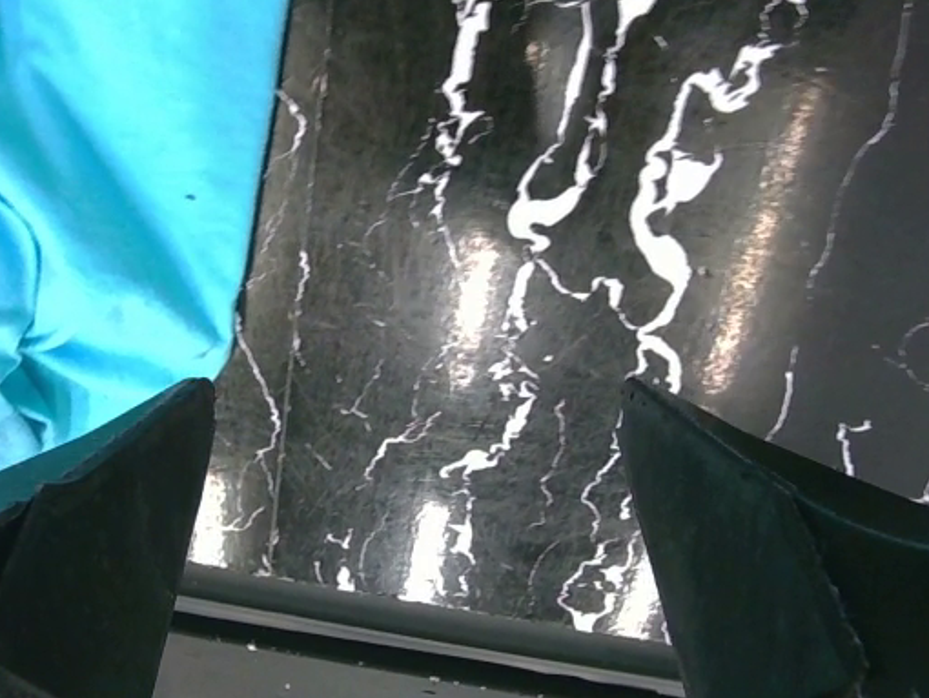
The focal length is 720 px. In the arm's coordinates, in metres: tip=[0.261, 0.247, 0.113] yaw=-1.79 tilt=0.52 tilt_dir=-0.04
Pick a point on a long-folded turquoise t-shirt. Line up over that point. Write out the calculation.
Long-folded turquoise t-shirt: at (59, 28)
Where the gripper would land: (445, 254)
Offset right in the picture ≈ -0.119 m
Offset up in the picture ≈ 0.074 m
Picture right, in the arm's axes = (cos(yaw), sin(yaw)) = (cos(-1.79), sin(-1.79)) = (-0.217, -0.976)
Picture up, in the arm's axes = (-sin(yaw), cos(yaw)) = (0.976, -0.217)
Move = offset right × picture right + offset up × picture up = -0.119 × (-0.217, -0.976) + 0.074 × (0.976, -0.217) = (0.098, 0.100) m
Target = tip + move = (0.261, 0.247) + (0.098, 0.100) = (0.359, 0.347) m
Distance to move = √(0.098² + 0.100²) = 0.140 m
Already lined up (within 0.02 m)? 0.140 ≥ 0.02, so no
